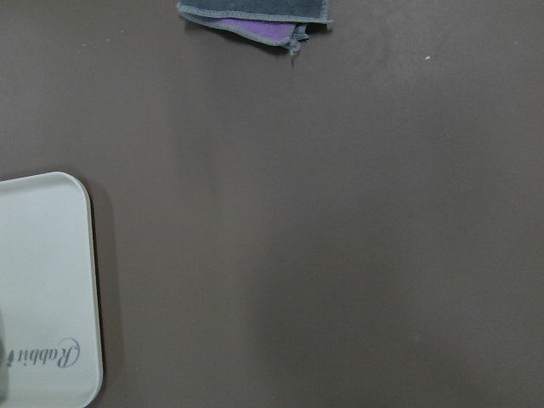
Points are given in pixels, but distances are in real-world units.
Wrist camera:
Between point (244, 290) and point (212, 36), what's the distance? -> 226 mm
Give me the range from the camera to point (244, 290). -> 334 mm
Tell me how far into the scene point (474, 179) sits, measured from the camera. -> 293 mm
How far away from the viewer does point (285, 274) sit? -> 326 mm
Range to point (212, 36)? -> 350 mm
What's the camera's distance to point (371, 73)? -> 315 mm
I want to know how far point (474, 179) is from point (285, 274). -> 163 mm
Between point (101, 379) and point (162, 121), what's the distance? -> 242 mm
